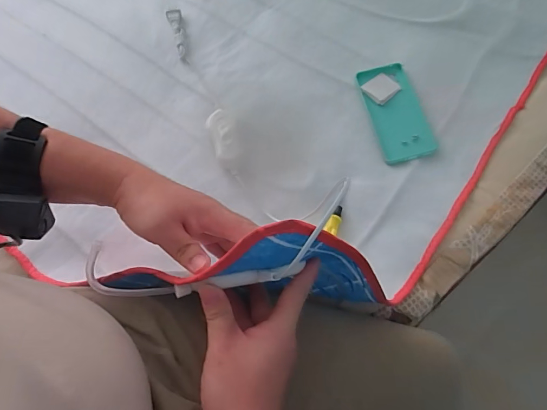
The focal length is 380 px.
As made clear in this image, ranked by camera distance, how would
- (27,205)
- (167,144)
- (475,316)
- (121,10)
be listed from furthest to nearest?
(475,316)
(121,10)
(167,144)
(27,205)

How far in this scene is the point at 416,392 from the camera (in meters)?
0.373

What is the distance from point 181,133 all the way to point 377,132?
0.286m

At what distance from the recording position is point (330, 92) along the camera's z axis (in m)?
0.588

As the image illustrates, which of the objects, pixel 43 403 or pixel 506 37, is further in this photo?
pixel 506 37

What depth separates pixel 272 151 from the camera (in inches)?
21.04

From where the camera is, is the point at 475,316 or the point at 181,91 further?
the point at 475,316

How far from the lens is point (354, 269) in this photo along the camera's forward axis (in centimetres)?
38.0

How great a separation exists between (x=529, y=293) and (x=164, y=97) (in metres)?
0.827

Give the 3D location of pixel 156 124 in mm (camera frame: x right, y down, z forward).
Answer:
(-174, -121, 569)

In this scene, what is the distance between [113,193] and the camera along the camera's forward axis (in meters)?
0.332

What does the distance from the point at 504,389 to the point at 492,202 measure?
19.21 inches

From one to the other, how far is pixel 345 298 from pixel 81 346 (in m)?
0.272

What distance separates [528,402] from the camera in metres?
0.741

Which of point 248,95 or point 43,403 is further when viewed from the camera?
point 248,95

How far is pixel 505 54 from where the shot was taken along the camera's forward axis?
1.906 feet

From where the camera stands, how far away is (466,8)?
614 mm

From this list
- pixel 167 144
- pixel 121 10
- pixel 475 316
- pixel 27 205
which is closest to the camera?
pixel 27 205

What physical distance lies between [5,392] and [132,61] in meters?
0.544

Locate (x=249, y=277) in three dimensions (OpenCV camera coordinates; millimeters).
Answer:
(-20, 60, 316)

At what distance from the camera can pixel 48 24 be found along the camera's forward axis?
657 mm

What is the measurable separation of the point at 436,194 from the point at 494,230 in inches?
3.15

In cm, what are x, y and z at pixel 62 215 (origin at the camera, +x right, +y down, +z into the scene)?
(-27.6, 1.4, 49.8)
